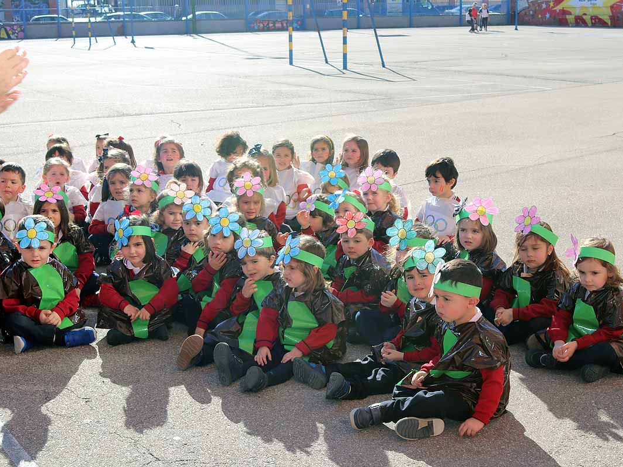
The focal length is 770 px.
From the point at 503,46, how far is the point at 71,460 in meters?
34.8

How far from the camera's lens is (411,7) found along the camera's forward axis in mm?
53378

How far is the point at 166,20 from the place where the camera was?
156ft

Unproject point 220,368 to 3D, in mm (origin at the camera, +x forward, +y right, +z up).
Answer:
(4935, -580, -863)

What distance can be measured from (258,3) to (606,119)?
1544 inches

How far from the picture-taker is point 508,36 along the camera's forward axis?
4328 centimetres

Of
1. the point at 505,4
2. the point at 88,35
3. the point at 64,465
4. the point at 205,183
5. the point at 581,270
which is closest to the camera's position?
the point at 64,465

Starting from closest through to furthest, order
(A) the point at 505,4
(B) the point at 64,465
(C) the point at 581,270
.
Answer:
(B) the point at 64,465 → (C) the point at 581,270 → (A) the point at 505,4

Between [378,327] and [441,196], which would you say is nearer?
[378,327]

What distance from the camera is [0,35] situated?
4162cm

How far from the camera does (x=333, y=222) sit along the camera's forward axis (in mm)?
6483

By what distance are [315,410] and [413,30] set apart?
48746mm

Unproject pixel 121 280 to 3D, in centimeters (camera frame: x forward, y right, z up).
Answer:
(574, -142, -35)

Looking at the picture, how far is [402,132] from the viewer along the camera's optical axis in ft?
45.7

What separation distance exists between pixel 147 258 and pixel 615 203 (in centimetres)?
605

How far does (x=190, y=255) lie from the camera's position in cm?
624

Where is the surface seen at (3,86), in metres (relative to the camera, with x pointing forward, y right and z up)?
(2.95, -1.18, 0.56)

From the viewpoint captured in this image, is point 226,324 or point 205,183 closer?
point 226,324

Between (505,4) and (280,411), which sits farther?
(505,4)

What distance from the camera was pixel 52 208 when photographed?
20.2ft

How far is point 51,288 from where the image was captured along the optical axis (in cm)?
554

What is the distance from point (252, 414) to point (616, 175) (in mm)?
8046

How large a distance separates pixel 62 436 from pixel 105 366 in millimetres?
991
